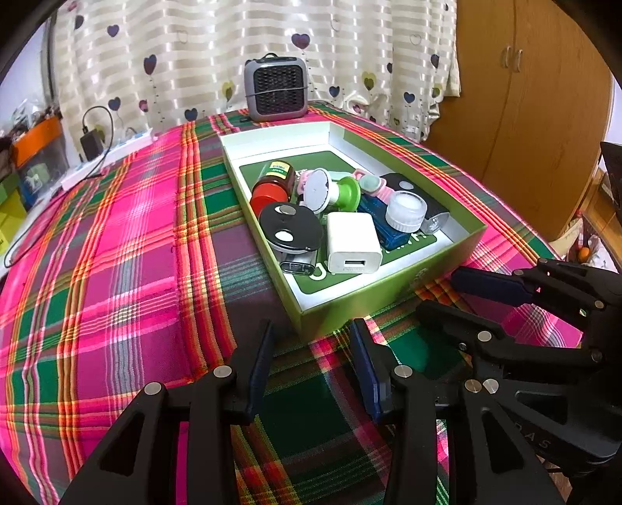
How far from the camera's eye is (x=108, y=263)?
0.521 ft

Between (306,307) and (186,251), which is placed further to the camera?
(186,251)

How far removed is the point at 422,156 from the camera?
295 millimetres

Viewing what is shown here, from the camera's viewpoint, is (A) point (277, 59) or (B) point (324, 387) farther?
(A) point (277, 59)

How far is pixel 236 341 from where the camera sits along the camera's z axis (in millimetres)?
123

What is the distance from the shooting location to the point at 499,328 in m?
0.083

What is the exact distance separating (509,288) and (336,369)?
11.2 centimetres

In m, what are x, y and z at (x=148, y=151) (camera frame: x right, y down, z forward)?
(-0.304, -0.212, 0.337)

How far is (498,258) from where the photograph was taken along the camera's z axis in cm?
16.4

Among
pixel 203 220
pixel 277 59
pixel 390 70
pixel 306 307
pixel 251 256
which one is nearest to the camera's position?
pixel 306 307

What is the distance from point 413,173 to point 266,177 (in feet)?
0.417

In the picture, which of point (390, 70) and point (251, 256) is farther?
point (390, 70)

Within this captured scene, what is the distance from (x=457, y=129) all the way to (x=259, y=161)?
94.2 centimetres

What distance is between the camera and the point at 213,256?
16.4cm

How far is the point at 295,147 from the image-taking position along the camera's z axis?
28.5cm

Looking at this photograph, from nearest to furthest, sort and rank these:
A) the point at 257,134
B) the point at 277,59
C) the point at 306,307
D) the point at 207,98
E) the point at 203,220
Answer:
the point at 306,307 < the point at 203,220 < the point at 257,134 < the point at 277,59 < the point at 207,98

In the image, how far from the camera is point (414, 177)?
7.42 inches

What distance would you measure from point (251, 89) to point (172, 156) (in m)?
0.185

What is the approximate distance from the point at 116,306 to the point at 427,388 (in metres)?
0.194

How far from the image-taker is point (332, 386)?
0.350 ft

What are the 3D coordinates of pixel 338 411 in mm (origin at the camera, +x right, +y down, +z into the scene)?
(13, 70, 98)

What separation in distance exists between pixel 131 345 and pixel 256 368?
0.100 metres

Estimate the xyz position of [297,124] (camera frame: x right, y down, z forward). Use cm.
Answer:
(-1.6, -17.6, 26.5)
